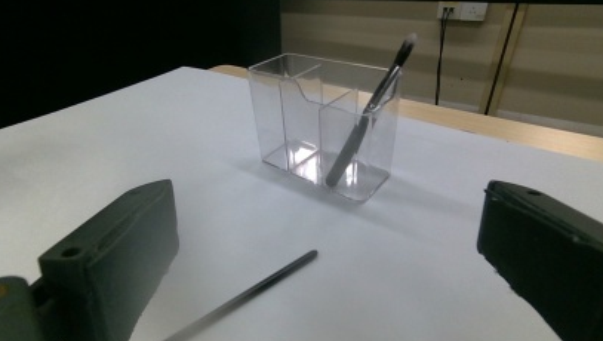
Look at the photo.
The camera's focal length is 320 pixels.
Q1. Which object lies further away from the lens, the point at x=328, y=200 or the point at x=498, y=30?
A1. the point at x=498, y=30

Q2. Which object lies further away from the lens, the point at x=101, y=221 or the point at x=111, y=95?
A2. the point at x=111, y=95

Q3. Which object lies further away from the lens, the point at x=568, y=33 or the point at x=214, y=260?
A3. the point at x=568, y=33

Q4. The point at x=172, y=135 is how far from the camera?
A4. 16.2 inches

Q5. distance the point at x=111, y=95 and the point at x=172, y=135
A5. 8.9 inches

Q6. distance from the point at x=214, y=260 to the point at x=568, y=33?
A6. 55.9 inches

